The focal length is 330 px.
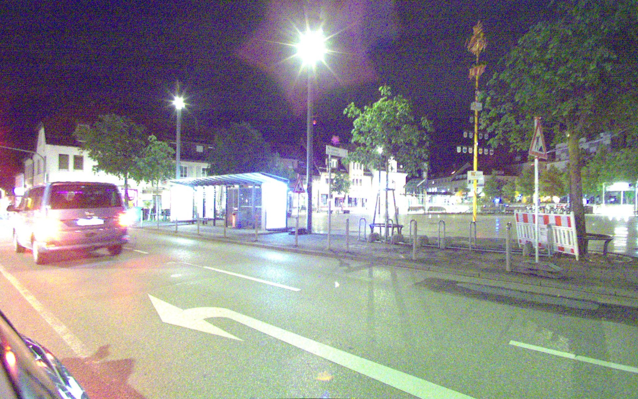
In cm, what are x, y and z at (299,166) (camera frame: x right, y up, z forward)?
(-222, 494, 5237)

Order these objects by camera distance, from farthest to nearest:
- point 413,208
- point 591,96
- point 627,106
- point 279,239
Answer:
point 413,208
point 279,239
point 627,106
point 591,96

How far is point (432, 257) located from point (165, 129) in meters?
41.2

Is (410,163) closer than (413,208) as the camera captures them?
Yes

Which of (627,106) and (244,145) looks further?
(244,145)

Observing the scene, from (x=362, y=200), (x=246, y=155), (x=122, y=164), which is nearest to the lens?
(x=122, y=164)

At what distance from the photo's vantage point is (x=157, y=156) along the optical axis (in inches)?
978

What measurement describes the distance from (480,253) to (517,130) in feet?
11.3

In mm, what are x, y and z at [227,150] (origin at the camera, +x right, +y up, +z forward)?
(-8324, 4435, 31737)

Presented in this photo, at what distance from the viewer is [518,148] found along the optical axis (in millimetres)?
9171

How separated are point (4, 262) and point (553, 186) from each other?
74.7 m

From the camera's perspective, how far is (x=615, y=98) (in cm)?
858

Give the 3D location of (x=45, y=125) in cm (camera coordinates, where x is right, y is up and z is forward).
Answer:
(-2707, 717, 3341)

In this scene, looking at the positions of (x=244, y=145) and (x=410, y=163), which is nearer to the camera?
(x=410, y=163)

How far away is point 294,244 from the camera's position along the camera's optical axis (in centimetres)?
1090

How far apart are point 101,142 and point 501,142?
89.5 ft

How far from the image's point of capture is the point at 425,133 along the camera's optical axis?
40.3 ft

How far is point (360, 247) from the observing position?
33.2 feet

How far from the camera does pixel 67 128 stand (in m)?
34.5

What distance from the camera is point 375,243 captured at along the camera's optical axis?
11.1 m

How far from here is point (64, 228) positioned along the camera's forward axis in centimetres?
722

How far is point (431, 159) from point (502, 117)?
4136 millimetres

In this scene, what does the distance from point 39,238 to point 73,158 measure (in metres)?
31.6
